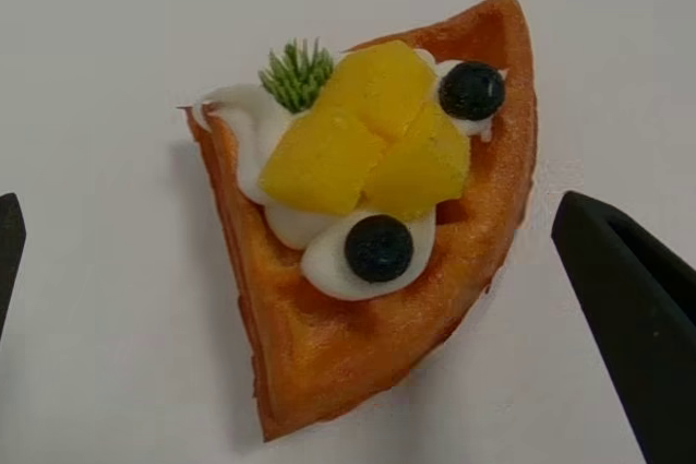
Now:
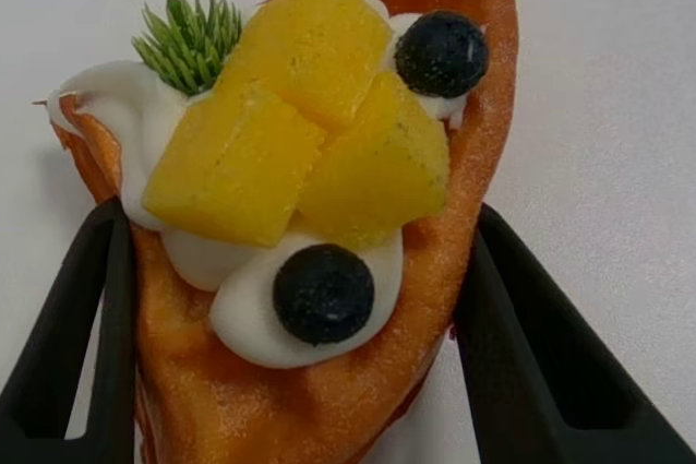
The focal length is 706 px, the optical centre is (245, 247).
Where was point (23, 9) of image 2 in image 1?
[166, 40]
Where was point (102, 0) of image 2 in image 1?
[224, 35]
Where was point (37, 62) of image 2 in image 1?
[175, 79]
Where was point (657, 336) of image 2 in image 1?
hidden
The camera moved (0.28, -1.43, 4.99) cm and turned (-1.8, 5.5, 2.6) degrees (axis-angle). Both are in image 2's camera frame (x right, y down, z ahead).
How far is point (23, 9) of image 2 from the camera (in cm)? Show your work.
Match in image 1: (166, 40)
Lens distortion: small
Corrected for the turn = (166, 40) rotated by (1.8, -5.5, -2.6) degrees = (85, 18)
Shift in x = 85 - 23 = 62 px
Pixels from centre = 85 - 245 = -160 px
Depth = (focal length * move right - pixels from centre * move ahead) / shift = (706 * 0.28 - (-160) * 4.99) / 62 = (197.68 - (-798.4)) / 62 = 996.08 / 62 = 16.1 cm
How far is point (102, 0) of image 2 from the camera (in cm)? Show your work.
Match in image 1: (224, 35)
Lens distortion: small
Corrected for the turn = (224, 35) rotated by (1.8, -5.5, -2.6) degrees = (145, 11)
Shift in x = 145 - 102 = 43 px
Pixels from centre = 145 - 245 = -100 px
Depth = (focal length * move right - pixels from centre * move ahead) / shift = (706 * 0.28 - (-100) * 4.99) / 43 = (197.68 - (-499)) / 43 = 696.68 / 43 = 16.2 cm
